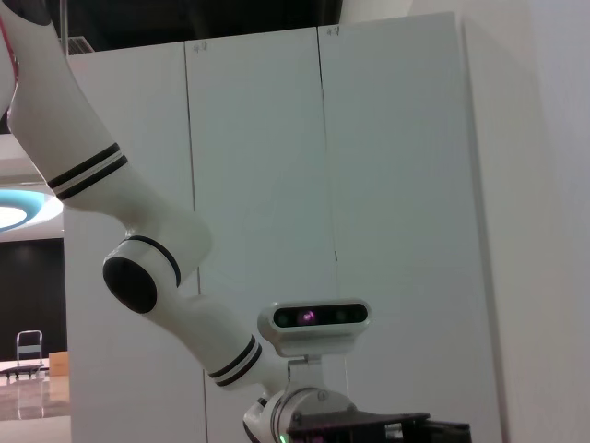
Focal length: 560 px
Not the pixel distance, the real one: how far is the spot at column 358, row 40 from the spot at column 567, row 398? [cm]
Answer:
96.6cm
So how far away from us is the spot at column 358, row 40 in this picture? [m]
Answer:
1.459m
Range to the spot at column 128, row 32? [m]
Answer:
4.898m
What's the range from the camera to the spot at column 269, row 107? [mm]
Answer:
1471mm
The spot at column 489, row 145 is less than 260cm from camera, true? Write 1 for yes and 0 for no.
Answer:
1
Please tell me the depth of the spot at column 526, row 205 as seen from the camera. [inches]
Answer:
43.7in
